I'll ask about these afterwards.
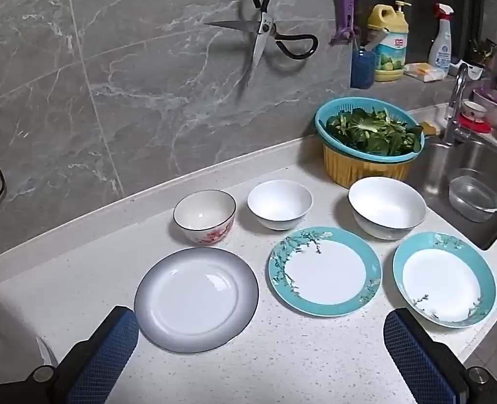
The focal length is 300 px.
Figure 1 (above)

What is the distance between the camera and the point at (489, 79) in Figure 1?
116.9 centimeters
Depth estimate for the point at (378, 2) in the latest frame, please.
75.6 centimeters
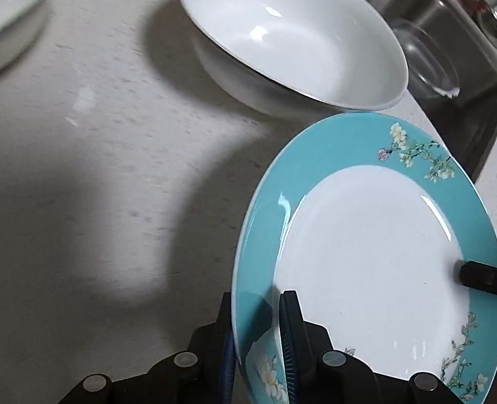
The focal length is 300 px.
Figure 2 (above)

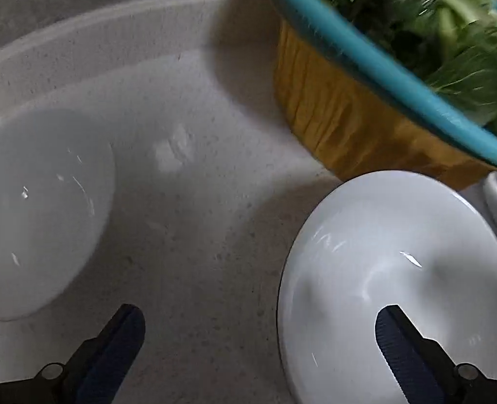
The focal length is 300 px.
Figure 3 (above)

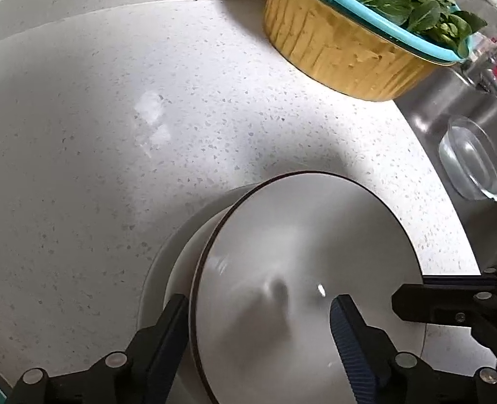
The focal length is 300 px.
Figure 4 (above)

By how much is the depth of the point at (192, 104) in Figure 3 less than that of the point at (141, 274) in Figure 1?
31.7 centimeters
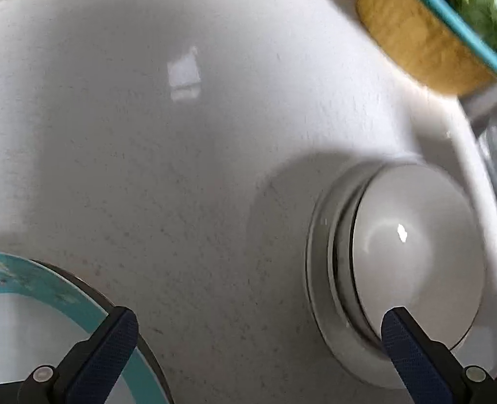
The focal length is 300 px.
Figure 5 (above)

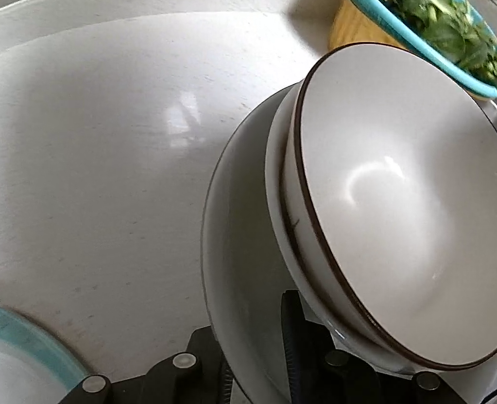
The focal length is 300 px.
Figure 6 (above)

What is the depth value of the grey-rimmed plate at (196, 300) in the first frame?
51.8 centimeters
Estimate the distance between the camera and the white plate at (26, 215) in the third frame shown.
18.1 centimeters
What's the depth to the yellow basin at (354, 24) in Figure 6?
32.7 centimeters
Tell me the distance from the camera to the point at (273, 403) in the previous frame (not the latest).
18.1 centimeters
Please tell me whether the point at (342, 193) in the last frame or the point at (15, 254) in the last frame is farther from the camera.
the point at (15, 254) in the last frame
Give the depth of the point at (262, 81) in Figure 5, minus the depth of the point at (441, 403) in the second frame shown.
21.7 centimeters
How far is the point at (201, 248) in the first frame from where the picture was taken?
60.3 centimeters
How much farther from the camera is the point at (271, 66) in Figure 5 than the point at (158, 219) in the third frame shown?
6.4 centimeters
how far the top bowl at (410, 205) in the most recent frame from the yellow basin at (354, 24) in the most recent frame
30.6 centimeters
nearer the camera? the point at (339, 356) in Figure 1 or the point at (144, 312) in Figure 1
the point at (339, 356) in Figure 1
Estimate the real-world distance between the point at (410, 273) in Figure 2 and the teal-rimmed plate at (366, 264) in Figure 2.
4.0 centimeters
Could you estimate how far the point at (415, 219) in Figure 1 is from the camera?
58.6 centimeters
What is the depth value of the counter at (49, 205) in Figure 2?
16.1 centimeters
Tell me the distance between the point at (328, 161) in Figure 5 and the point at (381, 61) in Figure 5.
20.0 centimeters
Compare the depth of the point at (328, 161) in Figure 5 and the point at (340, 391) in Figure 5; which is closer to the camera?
the point at (340, 391) in Figure 5
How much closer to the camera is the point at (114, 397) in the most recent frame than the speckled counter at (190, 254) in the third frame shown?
13.9 centimeters
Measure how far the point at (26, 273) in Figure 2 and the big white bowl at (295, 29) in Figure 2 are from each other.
31.2 centimeters
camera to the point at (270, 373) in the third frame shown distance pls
17.2 centimeters
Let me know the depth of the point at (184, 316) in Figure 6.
20.5 centimeters
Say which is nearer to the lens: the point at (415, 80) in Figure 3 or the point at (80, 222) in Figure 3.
the point at (415, 80) in Figure 3
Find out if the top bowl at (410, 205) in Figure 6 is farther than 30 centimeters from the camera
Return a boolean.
false
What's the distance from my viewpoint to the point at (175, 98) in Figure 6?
29.5 centimeters
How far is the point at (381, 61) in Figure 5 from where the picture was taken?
32.9 centimeters
